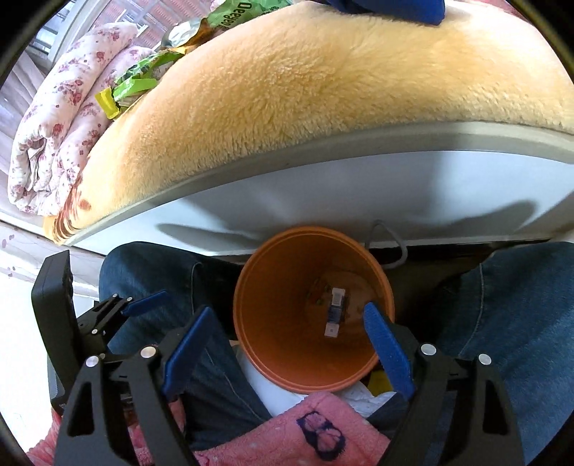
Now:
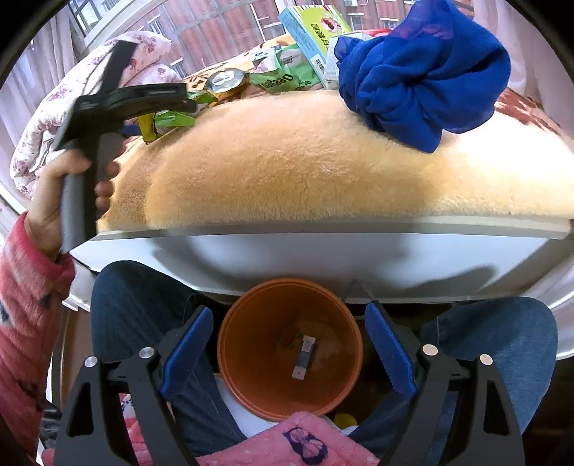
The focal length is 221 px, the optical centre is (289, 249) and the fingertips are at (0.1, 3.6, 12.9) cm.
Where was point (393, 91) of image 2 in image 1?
out of view
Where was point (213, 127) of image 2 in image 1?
[166, 77]
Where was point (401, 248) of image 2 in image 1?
[422, 174]
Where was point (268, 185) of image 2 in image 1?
[218, 113]
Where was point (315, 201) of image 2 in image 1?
[282, 117]
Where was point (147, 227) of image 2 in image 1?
[125, 204]
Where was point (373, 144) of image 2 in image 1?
[348, 24]
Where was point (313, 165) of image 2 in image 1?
[267, 68]
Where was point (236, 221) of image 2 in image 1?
[201, 170]
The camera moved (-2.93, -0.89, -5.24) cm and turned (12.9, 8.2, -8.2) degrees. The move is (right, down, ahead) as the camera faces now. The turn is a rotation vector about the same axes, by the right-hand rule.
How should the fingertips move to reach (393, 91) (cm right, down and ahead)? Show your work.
In image 1: out of view, so can't triangulate
Depth ≈ 8.8 cm
Right of the camera ≈ 5.7 cm
Down from the camera ≈ -8.6 cm
From the fingertips = (right, down, depth) − fingertips = (5.7, -8.6, 8.8) − (0.1, 3.6, 12.9) = (5.6, -12.2, -4.1) cm
Between the fingers? no
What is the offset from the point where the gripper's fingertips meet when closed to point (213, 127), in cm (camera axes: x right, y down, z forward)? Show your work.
In image 1: (166, 77)
Lens distortion: too large to triangulate
Depth ≈ 20.5 cm
Right of the camera ≈ -8.3 cm
Down from the camera ≈ -13.4 cm
From the fingertips = (right, down, depth) − fingertips = (-8.3, -13.4, 20.5) − (0.1, 3.6, 12.9) = (-8.4, -17.0, 7.6) cm
Between the fingers? no
